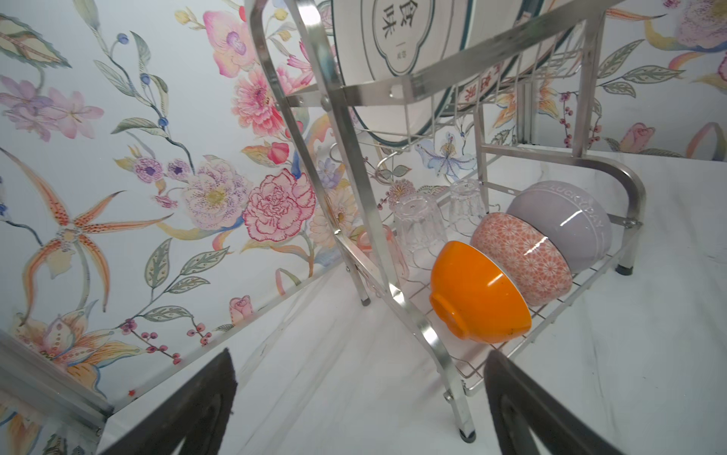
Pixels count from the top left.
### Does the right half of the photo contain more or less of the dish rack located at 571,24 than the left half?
More

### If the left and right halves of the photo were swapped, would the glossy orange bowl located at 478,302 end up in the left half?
Yes

